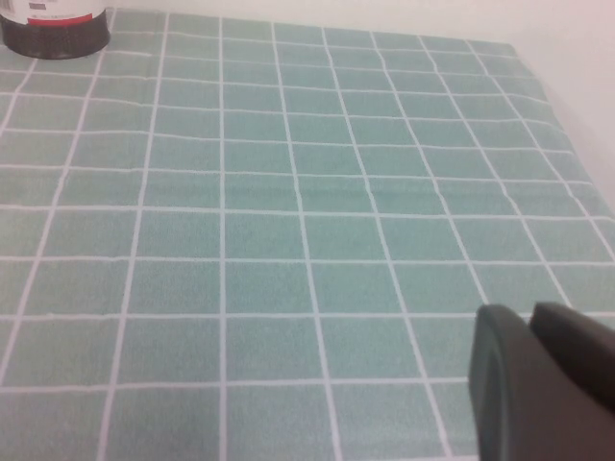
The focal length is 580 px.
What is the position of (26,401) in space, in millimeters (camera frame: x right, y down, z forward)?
(-116, 70, 248)

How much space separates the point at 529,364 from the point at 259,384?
196 millimetres

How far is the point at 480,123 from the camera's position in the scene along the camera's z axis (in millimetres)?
479

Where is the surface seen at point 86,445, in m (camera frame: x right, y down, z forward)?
(-0.086, 0.085, 0.238)

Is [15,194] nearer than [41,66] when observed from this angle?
Yes

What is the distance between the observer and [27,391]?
251 millimetres

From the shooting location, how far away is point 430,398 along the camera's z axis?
0.912ft

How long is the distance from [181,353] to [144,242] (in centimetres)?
7.9

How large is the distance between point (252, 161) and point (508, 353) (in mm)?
318

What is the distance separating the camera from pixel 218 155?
396 millimetres

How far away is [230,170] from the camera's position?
385 mm

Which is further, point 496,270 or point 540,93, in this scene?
point 540,93

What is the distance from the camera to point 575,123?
0.649 m

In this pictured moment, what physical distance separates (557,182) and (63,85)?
0.372m

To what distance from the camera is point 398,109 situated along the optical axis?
477mm

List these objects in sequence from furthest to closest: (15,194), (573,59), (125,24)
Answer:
(573,59) → (125,24) → (15,194)

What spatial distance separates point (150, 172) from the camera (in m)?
0.372

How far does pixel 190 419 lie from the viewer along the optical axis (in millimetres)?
252

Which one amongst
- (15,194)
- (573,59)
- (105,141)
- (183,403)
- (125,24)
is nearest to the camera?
(183,403)

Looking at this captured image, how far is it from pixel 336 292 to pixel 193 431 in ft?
0.360

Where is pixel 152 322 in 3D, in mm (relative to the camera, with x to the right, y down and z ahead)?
(-73, 42, 286)

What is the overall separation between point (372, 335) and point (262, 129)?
0.635 feet

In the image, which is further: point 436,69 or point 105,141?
point 436,69
